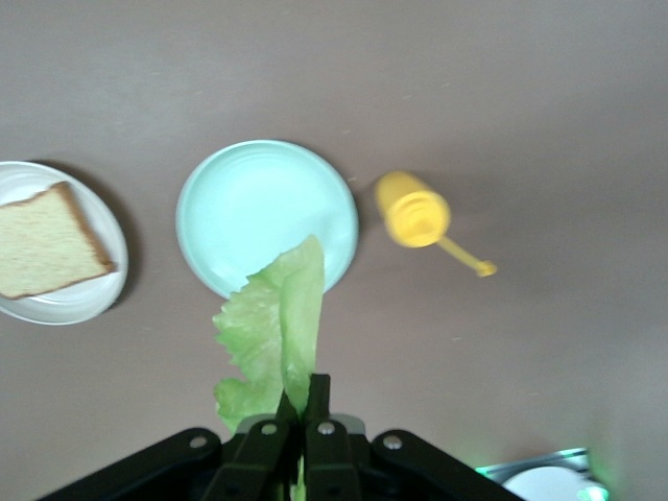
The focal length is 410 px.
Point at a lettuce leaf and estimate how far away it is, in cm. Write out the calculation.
Location: (267, 323)
Opposite edges: (218, 334), (316, 334)
Apparent size = 316 - 218 = 98 px
Actual size: about 3.9 cm
Depth = focal length * actual size / apparent size = 410 * 3.9 / 98 = 16.3 cm
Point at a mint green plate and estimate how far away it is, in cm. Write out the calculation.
Location: (261, 195)
Opposite edges: (177, 223), (355, 210)
Apparent size = sqrt((355 - 177)^2 + (223 - 210)^2) = 178 px
Actual size: about 20.1 cm
Depth = focal length * actual size / apparent size = 410 * 20.1 / 178 = 46.3 cm
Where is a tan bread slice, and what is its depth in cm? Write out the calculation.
Location: (52, 251)
Opposite edges: (31, 198), (60, 288)
Apparent size = sqrt((60 - 31)^2 + (288 - 198)^2) = 95 px
Actual size: about 11.0 cm
Depth = focal length * actual size / apparent size = 410 * 11.0 / 95 = 47.5 cm
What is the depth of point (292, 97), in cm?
43.3
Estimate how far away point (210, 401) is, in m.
0.57
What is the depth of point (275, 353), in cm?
15.2
